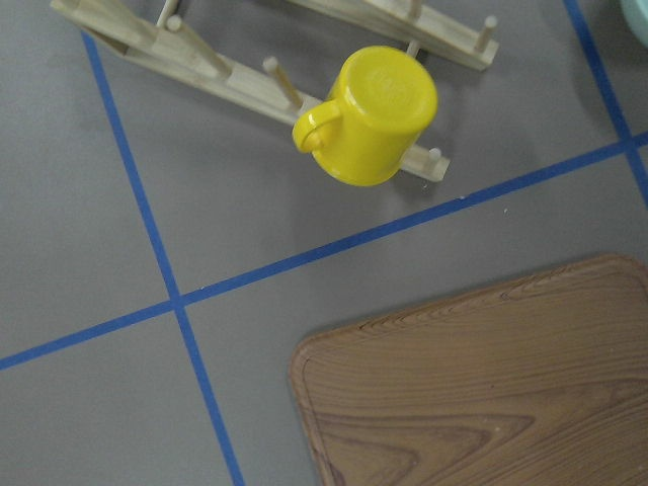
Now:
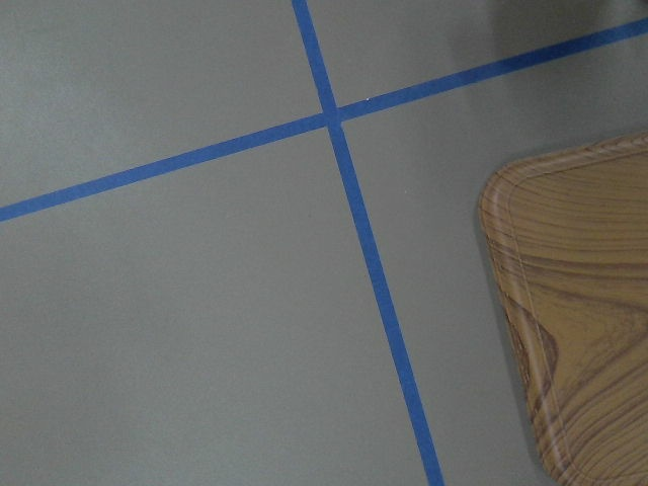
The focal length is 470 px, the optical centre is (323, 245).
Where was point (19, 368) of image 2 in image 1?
out of view
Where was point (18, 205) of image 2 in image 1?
out of view
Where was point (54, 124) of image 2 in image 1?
out of view
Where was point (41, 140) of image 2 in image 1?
out of view
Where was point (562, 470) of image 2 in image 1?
out of view
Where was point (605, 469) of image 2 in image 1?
out of view
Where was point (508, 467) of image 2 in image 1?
out of view
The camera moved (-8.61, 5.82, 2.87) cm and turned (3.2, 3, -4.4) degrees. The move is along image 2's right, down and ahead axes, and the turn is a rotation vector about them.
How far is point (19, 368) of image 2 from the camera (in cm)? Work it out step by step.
Match in image 1: out of view, so can't triangulate
Depth by eye: about 33.7 cm
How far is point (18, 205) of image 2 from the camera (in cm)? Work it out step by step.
Match in image 1: out of view, so can't triangulate
Depth by eye: about 34.1 cm
